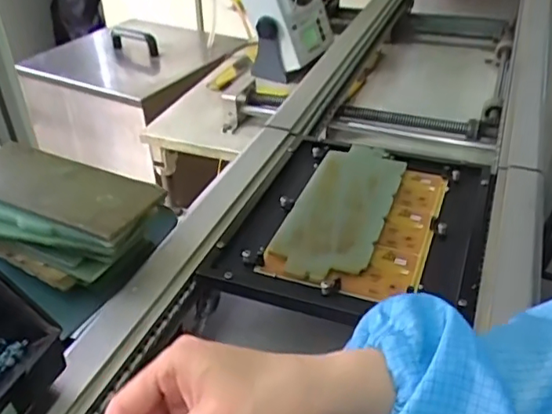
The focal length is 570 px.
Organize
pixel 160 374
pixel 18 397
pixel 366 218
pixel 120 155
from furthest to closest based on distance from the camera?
pixel 120 155, pixel 366 218, pixel 18 397, pixel 160 374

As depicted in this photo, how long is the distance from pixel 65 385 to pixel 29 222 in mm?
142

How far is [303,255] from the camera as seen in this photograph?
0.510 m

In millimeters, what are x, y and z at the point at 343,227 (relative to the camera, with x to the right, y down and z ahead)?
(65, 20, 543)

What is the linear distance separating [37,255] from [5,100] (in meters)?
0.220

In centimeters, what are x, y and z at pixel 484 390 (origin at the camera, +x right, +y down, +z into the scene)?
(10.5, 9.3, 28.8)

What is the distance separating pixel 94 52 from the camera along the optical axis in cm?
143.5

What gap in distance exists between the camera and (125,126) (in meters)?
1.272

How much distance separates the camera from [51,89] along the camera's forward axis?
4.091 feet

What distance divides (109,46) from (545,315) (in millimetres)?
1261

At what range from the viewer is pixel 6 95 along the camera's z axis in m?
0.618

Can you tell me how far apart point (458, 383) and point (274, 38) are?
0.839 m

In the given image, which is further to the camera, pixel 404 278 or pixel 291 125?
pixel 291 125

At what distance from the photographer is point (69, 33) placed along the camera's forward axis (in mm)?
2180

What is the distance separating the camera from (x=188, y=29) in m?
1.748

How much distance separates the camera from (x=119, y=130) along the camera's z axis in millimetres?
1278

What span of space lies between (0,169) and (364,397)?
1.262 feet

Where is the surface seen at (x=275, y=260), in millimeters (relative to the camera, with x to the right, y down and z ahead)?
(0, 49, 515)

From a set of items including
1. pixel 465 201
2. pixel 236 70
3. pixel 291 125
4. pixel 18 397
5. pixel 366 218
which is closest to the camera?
pixel 18 397

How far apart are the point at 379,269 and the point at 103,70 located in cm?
115.0

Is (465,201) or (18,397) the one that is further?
(465,201)

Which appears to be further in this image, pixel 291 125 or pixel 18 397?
pixel 291 125

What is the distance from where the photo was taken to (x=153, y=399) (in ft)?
0.991
